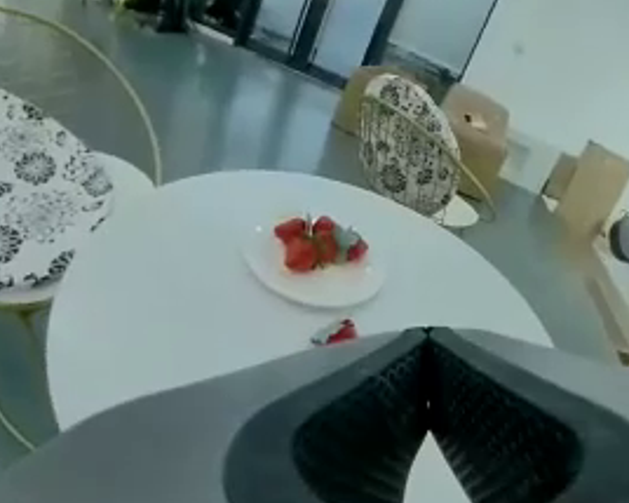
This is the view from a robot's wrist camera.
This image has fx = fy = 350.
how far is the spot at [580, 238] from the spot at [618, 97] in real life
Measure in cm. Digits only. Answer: 146
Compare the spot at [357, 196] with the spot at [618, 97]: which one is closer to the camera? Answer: spot at [357, 196]
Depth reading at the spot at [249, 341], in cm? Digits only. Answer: 30
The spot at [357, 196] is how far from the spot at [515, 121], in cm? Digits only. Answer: 314
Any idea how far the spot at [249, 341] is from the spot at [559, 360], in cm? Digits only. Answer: 25
